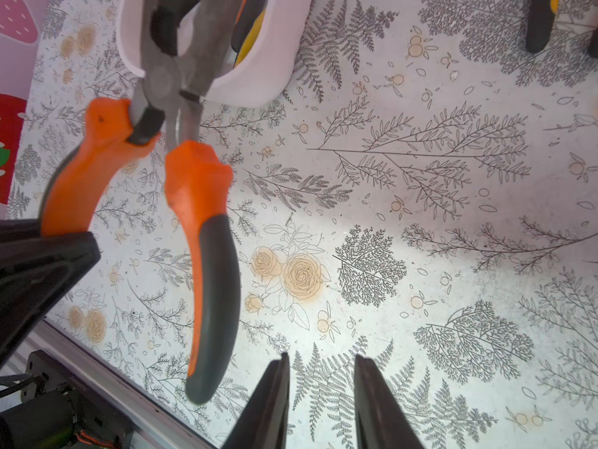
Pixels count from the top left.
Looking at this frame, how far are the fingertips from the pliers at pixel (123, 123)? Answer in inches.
4 inches
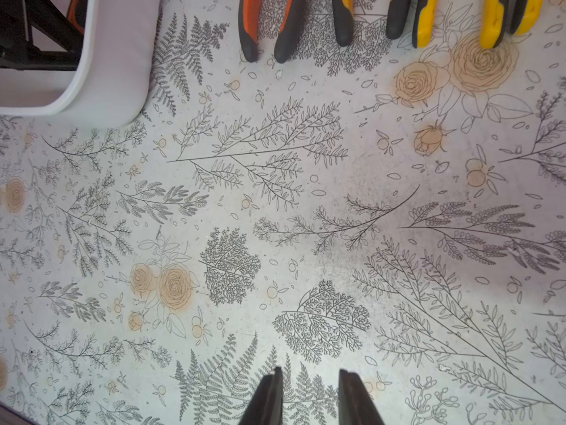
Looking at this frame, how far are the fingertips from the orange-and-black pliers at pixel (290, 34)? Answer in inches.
9 inches
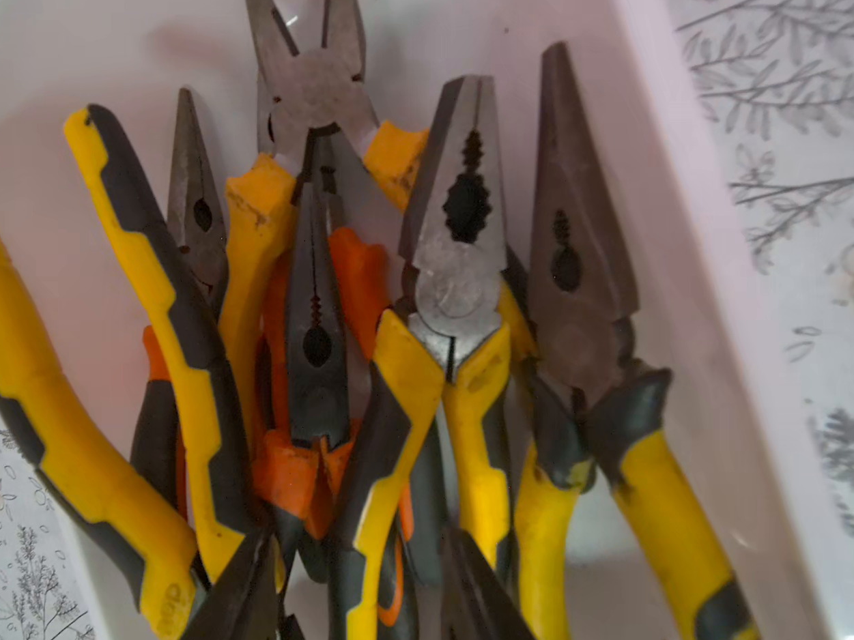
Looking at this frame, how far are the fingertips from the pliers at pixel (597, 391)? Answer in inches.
2 inches
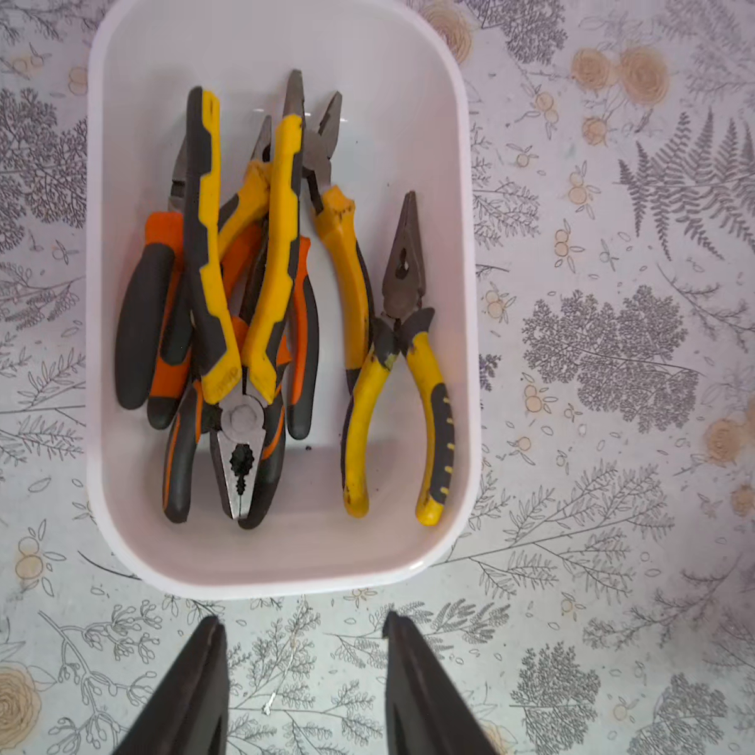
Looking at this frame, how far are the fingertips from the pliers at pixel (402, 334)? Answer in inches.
6 inches
